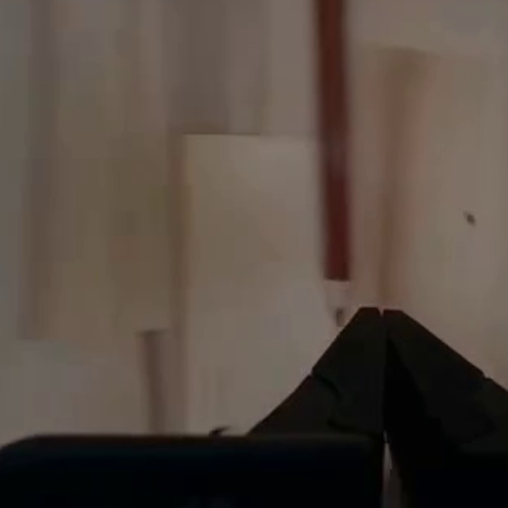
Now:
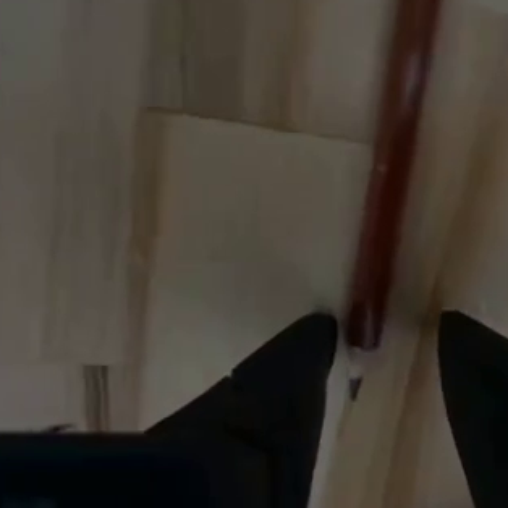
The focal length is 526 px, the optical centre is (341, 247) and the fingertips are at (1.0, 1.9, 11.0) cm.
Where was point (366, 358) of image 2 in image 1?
[344, 289]
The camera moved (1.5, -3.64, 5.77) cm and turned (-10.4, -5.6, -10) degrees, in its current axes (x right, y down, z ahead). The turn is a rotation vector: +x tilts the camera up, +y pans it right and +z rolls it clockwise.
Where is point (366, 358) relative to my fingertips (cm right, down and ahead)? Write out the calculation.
Match in image 1: (344, 289)
Lens distortion: small
With the camera's turn undone = (344, 289) rotated by (10.4, 5.6, 10) degrees = (397, 198)
Shift in y = 198 − 358 = -160 px
Pixels from centre = 198 − 247 = -49 px
Depth = (focal length × move down − pixels from centre × move ahead) / shift = (526 × (-3.64) − (-49) × 5.77) / (-160) = (-1914.64 − (-282.73)) / (-160) = -1631.91 / (-160) = 10.2 cm
Right of the camera = (x − centre x) × depth / focal length = (366 − 341) × 10.2 / 526 = 0.5 cm
Down from the camera = (y − centre y) × depth / focal length = (358 − 247) × 10.2 / 526 = 2.2 cm
From the fingertips = (right, down, depth) − fingertips = (0.5, 2.2, 10.2) − (1.0, 1.9, 11.0) = (-0.5, 0.3, -0.8) cm
Would the fingertips close on that exact spot? yes
